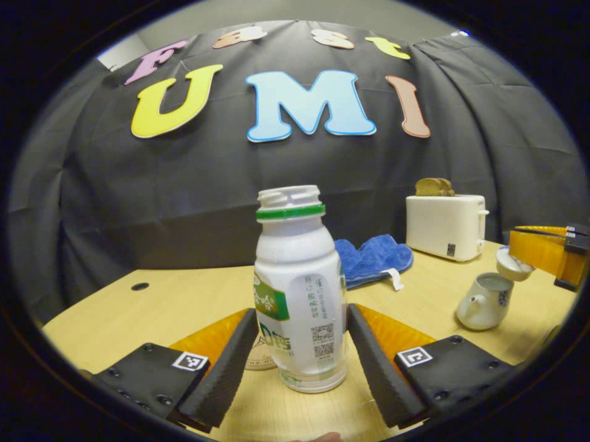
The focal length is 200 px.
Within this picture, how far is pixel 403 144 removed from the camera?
19.19 inches

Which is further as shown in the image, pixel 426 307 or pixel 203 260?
pixel 203 260

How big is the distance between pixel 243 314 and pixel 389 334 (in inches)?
3.97

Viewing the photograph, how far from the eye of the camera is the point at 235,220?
46.7 cm

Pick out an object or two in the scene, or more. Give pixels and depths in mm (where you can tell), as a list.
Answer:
- round coaster (260,361): 166 mm
- blue cloth (373,258): 344 mm
- white toaster (447,226): 343 mm
- white teapot (483,301)
- white water bottle (299,288)
- lid (513,264)

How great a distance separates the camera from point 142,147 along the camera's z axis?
1.353ft

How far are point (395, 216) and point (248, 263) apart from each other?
0.432 meters

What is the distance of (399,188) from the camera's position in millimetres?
501

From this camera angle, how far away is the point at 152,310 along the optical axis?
0.269 meters

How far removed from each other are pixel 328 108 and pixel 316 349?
0.555 metres

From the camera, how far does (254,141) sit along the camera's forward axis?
0.439 m

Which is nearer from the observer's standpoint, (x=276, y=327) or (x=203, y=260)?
(x=276, y=327)

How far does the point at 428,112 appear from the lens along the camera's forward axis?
498mm

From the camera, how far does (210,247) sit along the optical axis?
474mm

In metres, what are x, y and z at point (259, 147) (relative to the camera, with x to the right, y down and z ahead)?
(-0.087, -0.205, 0.446)

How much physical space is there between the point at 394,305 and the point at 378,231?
1.035 feet

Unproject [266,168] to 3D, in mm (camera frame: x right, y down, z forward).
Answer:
(-69, -144, 454)
